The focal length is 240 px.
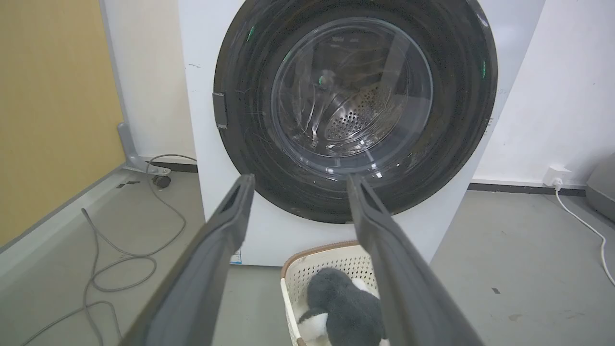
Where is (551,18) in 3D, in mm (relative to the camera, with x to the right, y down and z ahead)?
(925, -565, 812)

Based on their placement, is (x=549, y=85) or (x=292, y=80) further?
(x=549, y=85)

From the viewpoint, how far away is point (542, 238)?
34.68 inches

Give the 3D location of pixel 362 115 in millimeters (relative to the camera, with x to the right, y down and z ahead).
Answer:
(118, -110, 499)

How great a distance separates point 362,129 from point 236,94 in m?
0.268

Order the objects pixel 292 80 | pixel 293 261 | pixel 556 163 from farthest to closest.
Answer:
pixel 556 163 > pixel 293 261 > pixel 292 80

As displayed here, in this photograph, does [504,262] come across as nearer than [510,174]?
Yes

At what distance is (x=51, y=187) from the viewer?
695mm

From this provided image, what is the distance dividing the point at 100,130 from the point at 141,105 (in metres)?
0.192

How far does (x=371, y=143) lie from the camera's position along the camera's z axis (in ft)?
1.713

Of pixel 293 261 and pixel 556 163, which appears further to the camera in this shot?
pixel 556 163

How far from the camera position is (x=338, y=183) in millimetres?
519

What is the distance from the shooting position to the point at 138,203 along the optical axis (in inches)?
35.56

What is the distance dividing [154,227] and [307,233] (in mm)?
568

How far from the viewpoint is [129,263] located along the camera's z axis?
2.192ft

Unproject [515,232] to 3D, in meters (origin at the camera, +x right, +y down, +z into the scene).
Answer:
(0.836, 0.261, 0.905)

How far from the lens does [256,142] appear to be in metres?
0.456

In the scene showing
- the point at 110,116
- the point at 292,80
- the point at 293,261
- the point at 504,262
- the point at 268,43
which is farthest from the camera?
the point at 110,116

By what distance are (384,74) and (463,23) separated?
0.142 meters

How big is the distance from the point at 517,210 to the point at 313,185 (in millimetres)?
1101

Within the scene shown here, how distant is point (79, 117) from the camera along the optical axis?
76.8cm

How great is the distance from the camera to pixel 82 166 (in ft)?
2.621

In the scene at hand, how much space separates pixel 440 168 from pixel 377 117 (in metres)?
0.164
